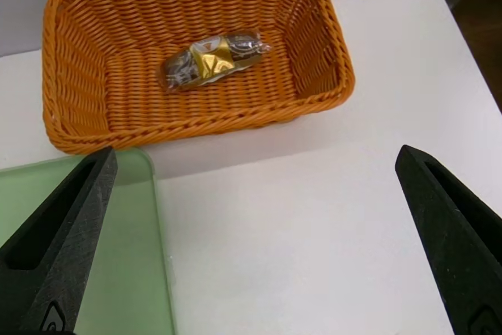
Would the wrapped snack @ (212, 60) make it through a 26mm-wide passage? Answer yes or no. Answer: no
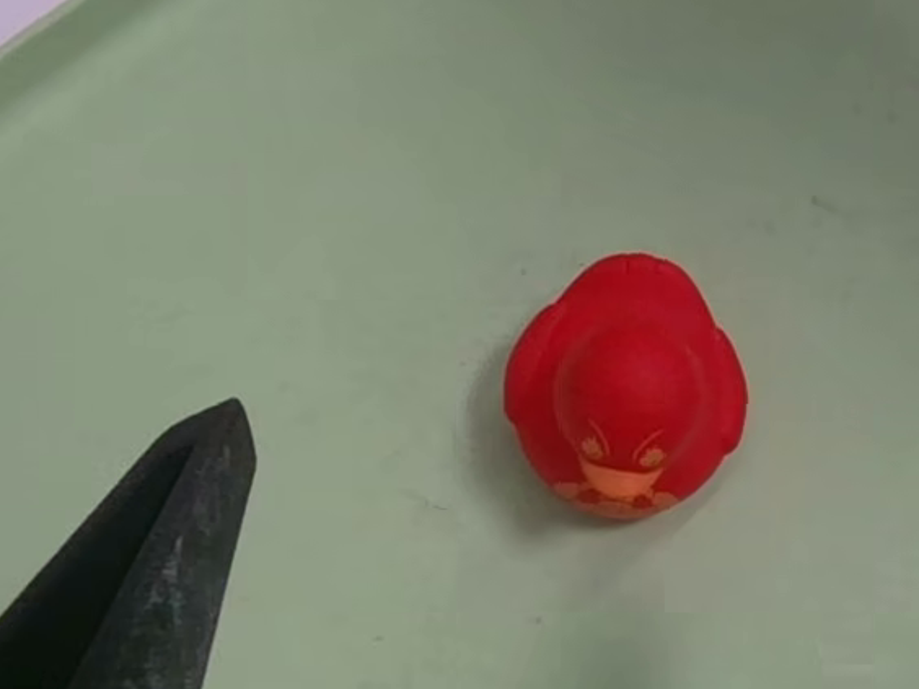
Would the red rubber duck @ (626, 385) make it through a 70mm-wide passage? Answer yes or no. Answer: yes
